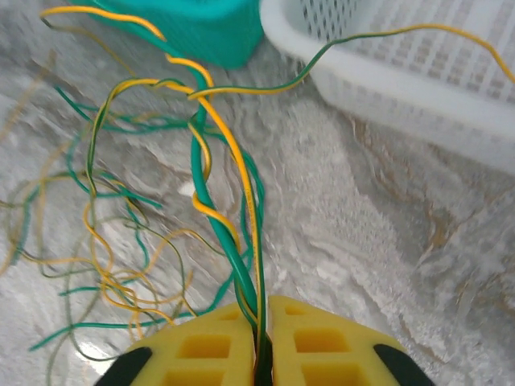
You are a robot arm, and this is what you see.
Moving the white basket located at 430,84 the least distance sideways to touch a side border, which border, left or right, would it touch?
Right.
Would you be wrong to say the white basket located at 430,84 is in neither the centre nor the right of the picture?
Yes.
